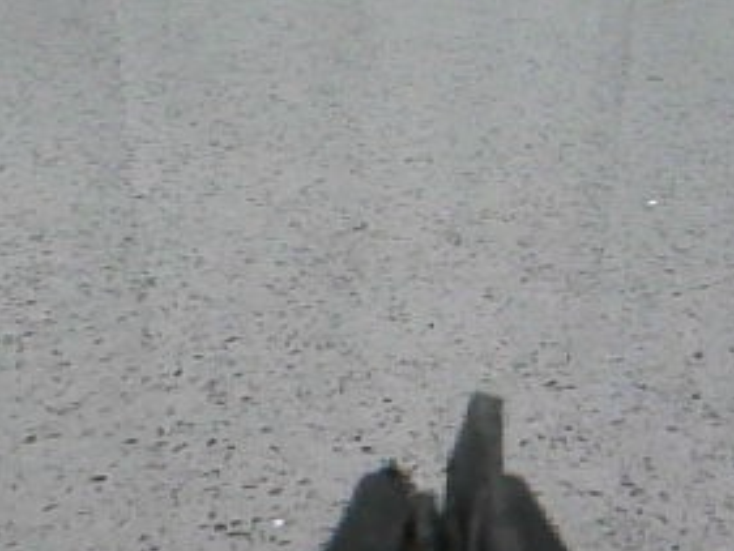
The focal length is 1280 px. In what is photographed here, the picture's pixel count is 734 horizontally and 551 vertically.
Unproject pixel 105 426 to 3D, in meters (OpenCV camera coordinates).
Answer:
(-0.055, 0.032, 0.276)

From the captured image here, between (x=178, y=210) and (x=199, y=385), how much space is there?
0.335 feet

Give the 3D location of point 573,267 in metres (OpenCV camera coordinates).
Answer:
(0.057, -0.002, 0.352)

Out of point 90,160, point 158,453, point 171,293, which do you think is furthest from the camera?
point 90,160

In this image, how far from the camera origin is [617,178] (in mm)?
413

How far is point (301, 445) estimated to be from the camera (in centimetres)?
27.0

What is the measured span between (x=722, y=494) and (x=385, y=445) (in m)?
0.070

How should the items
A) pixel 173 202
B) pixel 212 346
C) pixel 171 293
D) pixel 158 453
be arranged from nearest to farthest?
pixel 158 453
pixel 212 346
pixel 171 293
pixel 173 202

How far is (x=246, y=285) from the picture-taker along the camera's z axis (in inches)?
13.27

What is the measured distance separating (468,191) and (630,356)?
109 millimetres

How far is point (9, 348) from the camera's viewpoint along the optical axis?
306mm

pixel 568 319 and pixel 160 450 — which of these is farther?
pixel 568 319

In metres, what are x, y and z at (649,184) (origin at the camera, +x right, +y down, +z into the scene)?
(0.091, -0.030, 0.409)

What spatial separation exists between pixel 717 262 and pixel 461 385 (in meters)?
0.102

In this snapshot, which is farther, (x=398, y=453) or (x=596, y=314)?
(x=596, y=314)

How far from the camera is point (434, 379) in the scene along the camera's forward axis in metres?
0.295

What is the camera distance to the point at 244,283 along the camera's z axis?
0.339 meters

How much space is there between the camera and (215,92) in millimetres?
484

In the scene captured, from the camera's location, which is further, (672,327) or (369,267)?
(369,267)

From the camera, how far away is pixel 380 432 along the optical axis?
275 millimetres

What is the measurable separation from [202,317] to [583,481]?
0.110m

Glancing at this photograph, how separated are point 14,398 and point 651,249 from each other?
0.179 m

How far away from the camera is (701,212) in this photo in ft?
1.271
